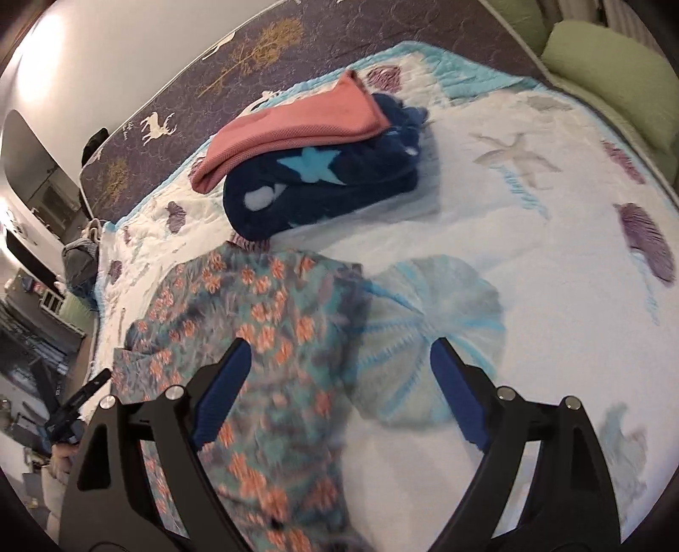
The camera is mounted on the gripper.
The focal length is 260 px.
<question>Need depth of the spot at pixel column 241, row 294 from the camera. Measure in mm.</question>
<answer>Its depth is about 233 millimeters.</answer>
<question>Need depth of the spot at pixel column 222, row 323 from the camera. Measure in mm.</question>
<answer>Its depth is about 229 millimeters.</answer>
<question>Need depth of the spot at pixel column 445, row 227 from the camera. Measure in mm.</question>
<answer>Its depth is about 190 millimeters.</answer>
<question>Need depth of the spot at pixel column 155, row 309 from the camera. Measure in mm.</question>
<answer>Its depth is about 311 millimeters.</answer>
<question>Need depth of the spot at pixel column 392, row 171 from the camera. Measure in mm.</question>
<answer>Its depth is about 198 millimeters.</answer>
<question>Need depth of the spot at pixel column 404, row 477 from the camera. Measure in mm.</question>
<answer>Its depth is about 101 millimeters.</answer>
